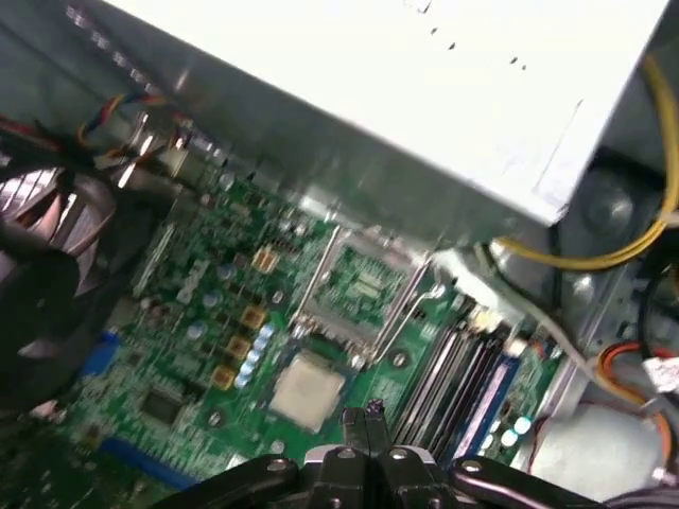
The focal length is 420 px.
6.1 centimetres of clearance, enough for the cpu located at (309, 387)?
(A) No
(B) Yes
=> B
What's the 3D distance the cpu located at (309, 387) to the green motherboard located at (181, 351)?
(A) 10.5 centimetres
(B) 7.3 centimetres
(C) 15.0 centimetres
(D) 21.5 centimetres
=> B
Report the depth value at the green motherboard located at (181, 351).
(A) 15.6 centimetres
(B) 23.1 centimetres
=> B
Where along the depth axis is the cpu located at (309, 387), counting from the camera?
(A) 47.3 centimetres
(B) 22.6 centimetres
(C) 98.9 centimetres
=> B
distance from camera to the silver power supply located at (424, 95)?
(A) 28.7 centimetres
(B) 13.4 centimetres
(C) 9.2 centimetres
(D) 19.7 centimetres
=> C
